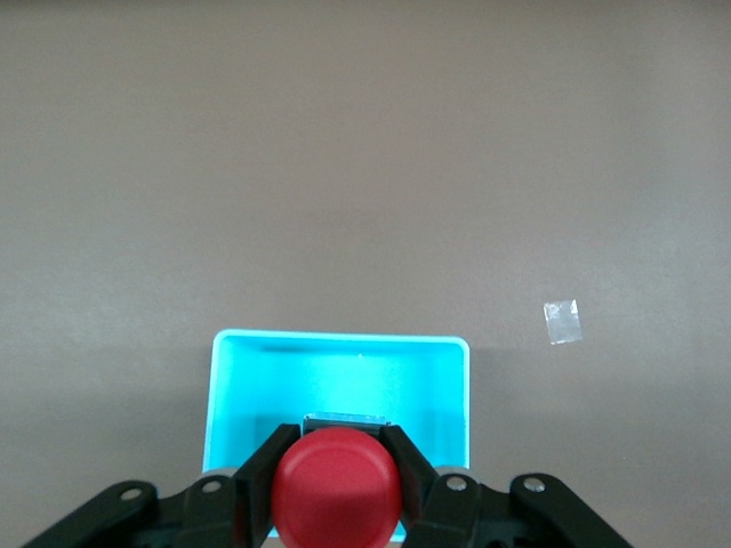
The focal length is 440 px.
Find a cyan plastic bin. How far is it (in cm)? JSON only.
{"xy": [339, 394], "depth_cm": 30.9}
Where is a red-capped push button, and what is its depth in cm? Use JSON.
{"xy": [336, 489], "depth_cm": 12.6}
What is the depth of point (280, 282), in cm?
32.0
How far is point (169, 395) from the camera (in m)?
0.31
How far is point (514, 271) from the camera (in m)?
0.32
